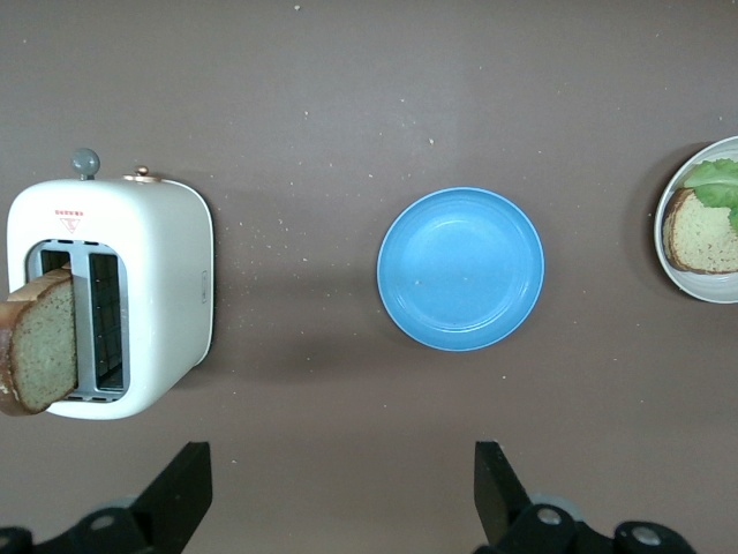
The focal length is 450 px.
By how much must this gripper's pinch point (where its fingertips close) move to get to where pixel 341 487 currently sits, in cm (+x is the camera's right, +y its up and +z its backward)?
(-3.2, -22.2, -45.1)

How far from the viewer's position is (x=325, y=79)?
0.509m

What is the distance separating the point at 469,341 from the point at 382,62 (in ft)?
1.130

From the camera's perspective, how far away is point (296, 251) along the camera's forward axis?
21.58 inches

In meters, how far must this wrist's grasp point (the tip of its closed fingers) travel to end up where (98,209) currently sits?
0.331

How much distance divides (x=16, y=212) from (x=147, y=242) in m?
0.109

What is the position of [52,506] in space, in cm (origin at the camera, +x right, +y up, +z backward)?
(-44.4, -31.1, -61.5)

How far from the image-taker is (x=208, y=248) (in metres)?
0.516

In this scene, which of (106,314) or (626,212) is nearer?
(106,314)

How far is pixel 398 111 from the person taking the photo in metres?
0.517

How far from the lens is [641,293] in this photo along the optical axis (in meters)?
0.566

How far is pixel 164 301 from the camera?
413 millimetres

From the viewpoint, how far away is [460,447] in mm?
605

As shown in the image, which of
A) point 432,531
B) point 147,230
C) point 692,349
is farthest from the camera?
point 432,531

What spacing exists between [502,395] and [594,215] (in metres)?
0.257

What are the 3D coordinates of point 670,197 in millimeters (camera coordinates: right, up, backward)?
(360, 101, -535)

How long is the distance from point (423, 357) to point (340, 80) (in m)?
0.350

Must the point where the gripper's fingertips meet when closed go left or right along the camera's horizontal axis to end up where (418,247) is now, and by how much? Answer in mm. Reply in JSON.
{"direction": "right", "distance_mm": 65}

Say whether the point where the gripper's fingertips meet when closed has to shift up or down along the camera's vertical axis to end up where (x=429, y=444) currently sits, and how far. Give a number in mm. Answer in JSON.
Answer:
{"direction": "down", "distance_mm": 158}

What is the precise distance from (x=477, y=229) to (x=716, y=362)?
1.228 feet

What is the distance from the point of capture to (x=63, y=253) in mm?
410

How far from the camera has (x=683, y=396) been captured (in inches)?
23.45

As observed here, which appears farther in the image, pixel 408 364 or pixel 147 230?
pixel 408 364

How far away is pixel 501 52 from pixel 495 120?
0.074 m

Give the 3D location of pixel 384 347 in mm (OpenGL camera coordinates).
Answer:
(15, -85, -575)

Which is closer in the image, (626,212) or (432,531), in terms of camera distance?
(626,212)

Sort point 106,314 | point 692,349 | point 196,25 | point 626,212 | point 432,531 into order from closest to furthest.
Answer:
point 106,314, point 196,25, point 626,212, point 692,349, point 432,531
